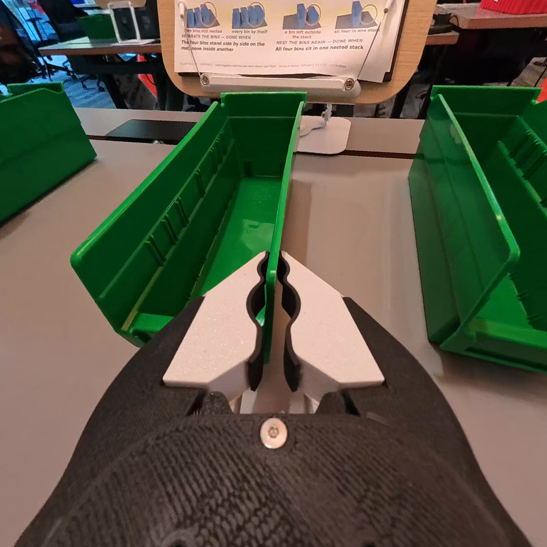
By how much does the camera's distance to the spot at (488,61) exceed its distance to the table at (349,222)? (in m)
1.12 m
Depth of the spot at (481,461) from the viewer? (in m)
0.14 m
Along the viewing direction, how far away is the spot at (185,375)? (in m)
0.06 m
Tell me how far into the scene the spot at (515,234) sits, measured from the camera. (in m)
0.22 m
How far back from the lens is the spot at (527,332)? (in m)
0.13 m
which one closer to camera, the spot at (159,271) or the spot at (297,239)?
the spot at (159,271)
